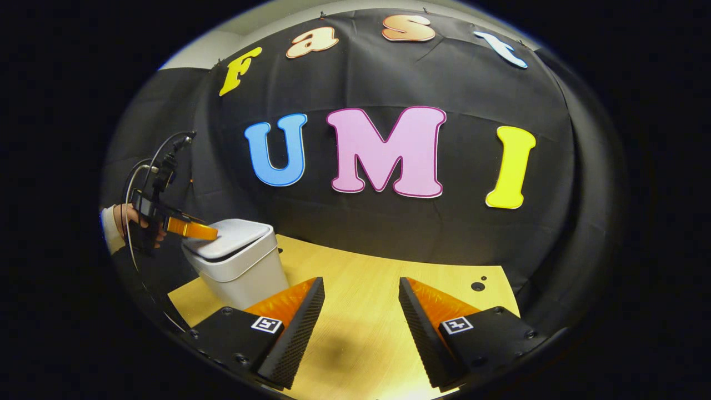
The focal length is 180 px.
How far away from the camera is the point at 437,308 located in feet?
0.28

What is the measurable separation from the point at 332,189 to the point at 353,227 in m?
0.19

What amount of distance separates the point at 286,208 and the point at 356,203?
1.136ft

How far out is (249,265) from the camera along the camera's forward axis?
0.31 m

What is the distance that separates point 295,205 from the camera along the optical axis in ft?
2.44

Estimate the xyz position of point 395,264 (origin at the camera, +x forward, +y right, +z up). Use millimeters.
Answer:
(688, 157, -279)

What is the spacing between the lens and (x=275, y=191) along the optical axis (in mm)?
740

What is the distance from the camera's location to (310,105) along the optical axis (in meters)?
0.52

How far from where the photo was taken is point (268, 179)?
2.347ft

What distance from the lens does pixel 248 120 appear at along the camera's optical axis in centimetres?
61.0

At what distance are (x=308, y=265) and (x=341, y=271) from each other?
148 mm

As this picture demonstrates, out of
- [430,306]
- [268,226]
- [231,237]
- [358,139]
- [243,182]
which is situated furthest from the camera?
[243,182]

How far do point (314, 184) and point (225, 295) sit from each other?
0.52m

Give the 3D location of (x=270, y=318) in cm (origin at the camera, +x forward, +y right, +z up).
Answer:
(7.6, -5.1, -7.6)

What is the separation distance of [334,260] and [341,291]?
0.20 metres

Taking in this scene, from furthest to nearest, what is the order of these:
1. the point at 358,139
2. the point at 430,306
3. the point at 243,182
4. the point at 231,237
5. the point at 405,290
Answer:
the point at 243,182, the point at 358,139, the point at 231,237, the point at 405,290, the point at 430,306

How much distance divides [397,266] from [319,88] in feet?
2.70

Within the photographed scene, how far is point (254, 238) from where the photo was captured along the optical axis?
358 millimetres

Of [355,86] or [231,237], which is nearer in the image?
[231,237]

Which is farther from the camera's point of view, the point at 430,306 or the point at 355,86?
the point at 355,86

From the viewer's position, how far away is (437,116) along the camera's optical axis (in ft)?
1.34

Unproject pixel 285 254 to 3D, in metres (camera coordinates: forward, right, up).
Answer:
(0.767, -0.340, -0.269)

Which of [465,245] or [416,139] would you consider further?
[465,245]
